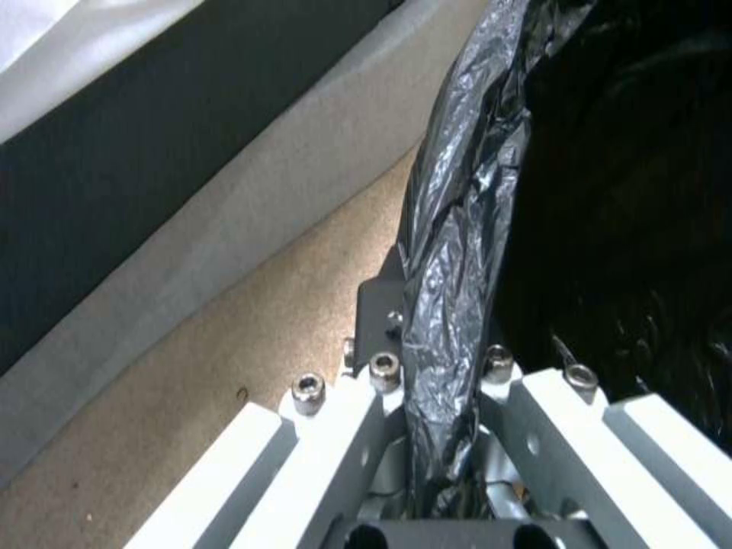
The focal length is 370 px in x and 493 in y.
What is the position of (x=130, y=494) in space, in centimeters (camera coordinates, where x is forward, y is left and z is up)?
(43.8, 28.0, -19.2)

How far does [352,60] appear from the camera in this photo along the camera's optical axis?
0.497m

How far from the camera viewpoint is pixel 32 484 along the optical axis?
46.2 cm

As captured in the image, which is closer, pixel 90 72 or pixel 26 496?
pixel 90 72

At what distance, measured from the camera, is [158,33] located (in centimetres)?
28.5

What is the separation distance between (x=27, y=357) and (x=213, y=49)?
1.073 feet

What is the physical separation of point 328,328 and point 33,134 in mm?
337

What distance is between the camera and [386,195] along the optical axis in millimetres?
624

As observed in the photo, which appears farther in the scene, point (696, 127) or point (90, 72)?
point (90, 72)

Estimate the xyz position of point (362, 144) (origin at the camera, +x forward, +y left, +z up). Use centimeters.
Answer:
(57.4, 0.5, 15.6)

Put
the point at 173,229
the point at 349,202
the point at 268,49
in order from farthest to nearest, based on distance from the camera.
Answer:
the point at 349,202
the point at 173,229
the point at 268,49

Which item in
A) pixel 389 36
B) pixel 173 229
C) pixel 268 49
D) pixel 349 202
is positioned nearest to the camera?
pixel 268 49

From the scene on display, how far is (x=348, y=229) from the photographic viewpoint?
0.596m

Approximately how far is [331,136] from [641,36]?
419 mm

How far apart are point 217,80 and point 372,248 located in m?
0.288

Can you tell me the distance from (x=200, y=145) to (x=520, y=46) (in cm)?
33.0

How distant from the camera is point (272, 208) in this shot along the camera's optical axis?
525 millimetres

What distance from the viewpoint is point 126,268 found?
1.415 feet

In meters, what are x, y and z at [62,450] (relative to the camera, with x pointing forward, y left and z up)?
(0.475, 0.393, -0.166)

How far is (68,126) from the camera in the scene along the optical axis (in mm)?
262

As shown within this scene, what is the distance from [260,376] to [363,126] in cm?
30.7

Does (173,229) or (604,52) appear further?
(173,229)

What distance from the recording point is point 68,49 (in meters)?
0.233
